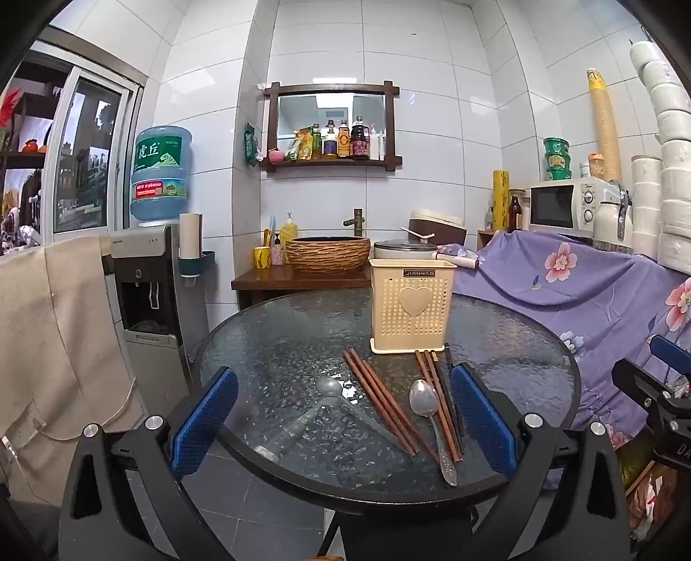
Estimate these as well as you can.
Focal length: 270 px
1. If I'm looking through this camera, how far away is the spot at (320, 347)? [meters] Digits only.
0.480
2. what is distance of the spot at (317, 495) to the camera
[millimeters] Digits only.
184
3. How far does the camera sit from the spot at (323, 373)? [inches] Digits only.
15.4
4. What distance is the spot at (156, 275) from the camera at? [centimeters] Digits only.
78.9
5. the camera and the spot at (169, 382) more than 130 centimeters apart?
No
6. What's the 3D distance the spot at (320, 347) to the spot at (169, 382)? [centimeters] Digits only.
84.3
